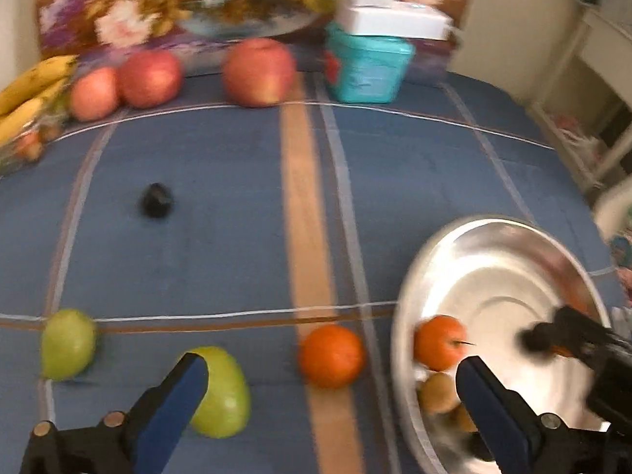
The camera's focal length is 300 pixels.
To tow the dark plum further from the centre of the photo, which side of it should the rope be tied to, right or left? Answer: left
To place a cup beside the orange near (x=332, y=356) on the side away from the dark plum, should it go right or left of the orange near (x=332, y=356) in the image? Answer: right
